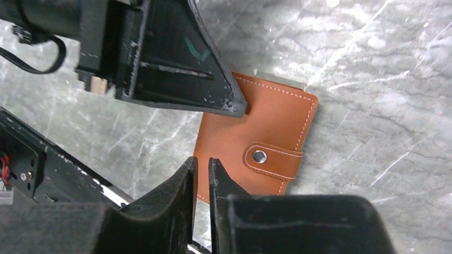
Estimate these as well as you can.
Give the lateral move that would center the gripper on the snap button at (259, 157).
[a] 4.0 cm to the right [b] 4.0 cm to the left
a
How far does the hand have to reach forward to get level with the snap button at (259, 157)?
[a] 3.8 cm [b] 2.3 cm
b
